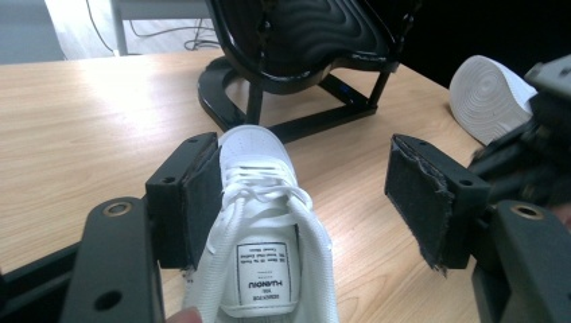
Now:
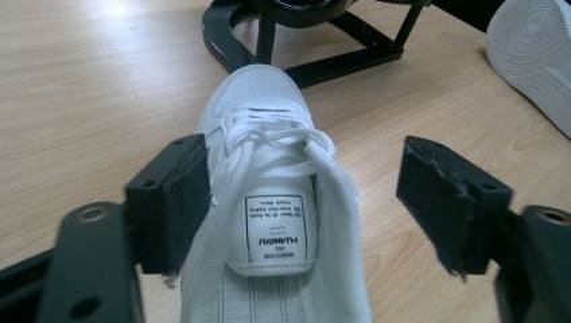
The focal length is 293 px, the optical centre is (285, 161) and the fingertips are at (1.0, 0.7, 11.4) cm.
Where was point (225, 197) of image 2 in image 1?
[221, 246]
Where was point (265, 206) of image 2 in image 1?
[254, 253]
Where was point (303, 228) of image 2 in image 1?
[287, 272]
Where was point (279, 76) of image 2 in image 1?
[266, 135]
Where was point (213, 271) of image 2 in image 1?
[209, 311]
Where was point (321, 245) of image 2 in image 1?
[303, 287]
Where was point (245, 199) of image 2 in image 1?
[237, 247]
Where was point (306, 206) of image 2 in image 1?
[289, 252]
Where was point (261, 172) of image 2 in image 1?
[251, 223]
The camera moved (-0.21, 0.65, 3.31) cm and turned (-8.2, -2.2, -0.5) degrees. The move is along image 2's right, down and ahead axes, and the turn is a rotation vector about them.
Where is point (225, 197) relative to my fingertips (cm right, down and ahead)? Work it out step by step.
Match in image 1: (221, 246)
Lens distortion: small, but the shift is too small to rely on once the turn is undone
Depth by eye ~ 11.5 cm
Right of the camera = (x - centre x) * depth / focal length = (225 - 285) * 11.5 / 293 = -2.4 cm
Down from the camera = (y - centre y) * depth / focal length = (197 - 161) * 11.5 / 293 = 1.4 cm
From the fingertips = (right, down, depth) - fingertips = (-2.4, 1.4, 11.5) - (1.0, 0.7, 11.4) = (-3.4, 0.7, 0.1) cm
Would closing now pinch that exact spot? maybe
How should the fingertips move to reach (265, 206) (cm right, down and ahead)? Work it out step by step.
Match in image 1: (254, 253)
Lens distortion: small
Without the rotation = (254, 253) rotated by (8.2, 2.2, 0.5) degrees = (266, 208)
Parallax in y = 208 - 206 = 2 px, too small to triangulate
Depth by eye ~ 16.8 cm
Right of the camera = (x - centre x) * depth / focal length = (265 - 285) * 16.8 / 293 = -1.1 cm
Down from the camera = (y - centre y) * depth / focal length = (206 - 161) * 16.8 / 293 = 2.6 cm
From the fingertips = (right, down, depth) - fingertips = (-1.1, 2.6, 16.8) - (1.0, 0.7, 11.4) = (-2.1, 1.9, 5.4) cm
Would closing now pinch that exact spot? no
